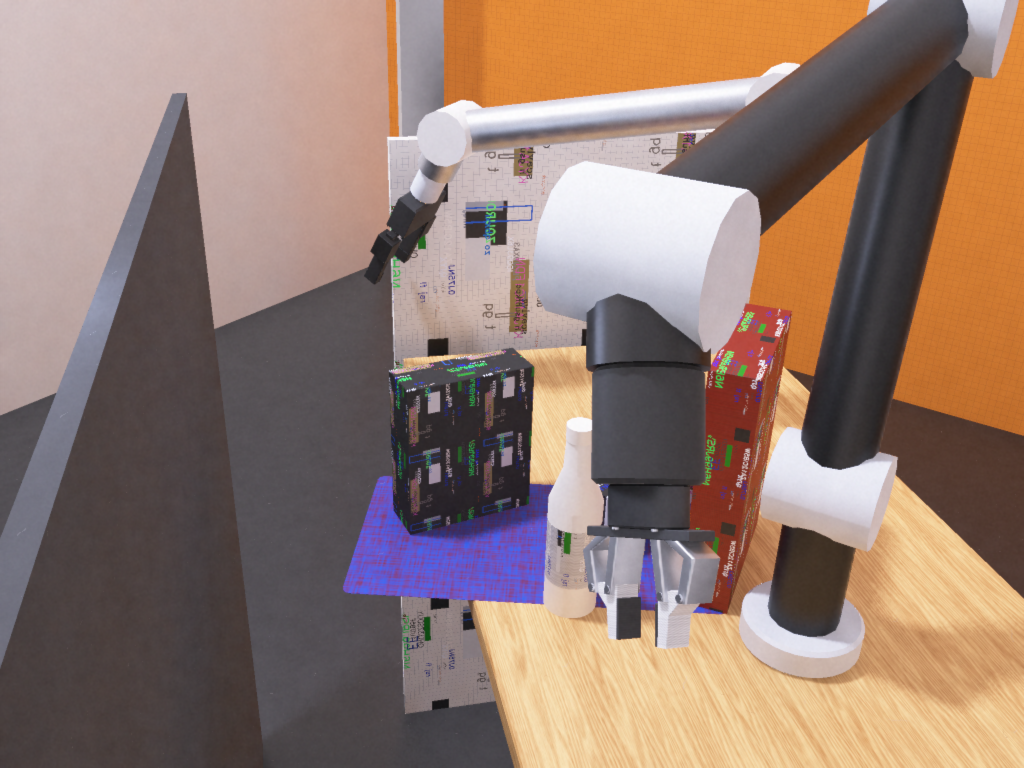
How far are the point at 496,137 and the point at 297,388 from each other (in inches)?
87.17

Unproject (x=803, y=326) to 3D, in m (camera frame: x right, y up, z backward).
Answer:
(1.037, 0.205, -3.594)

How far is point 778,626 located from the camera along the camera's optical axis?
107.2 cm

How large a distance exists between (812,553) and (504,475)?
418 millimetres

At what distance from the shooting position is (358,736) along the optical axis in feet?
6.82

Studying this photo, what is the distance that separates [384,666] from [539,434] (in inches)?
39.48

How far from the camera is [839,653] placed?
104.1 centimetres

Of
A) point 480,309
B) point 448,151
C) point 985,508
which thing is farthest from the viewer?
point 985,508

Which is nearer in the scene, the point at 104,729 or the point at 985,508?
the point at 104,729

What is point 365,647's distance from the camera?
91.14 inches

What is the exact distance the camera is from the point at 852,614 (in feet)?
3.59

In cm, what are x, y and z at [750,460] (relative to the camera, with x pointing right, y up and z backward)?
(24.8, -7.9, -104.9)

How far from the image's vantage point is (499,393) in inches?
48.40

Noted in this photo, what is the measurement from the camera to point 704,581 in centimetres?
56.3

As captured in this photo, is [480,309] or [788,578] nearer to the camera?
[788,578]

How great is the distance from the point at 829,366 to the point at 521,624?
0.43 m

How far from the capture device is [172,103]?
1.40 metres

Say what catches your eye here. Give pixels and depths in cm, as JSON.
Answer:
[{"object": "box", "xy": [739, 440], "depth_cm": 104.4}]
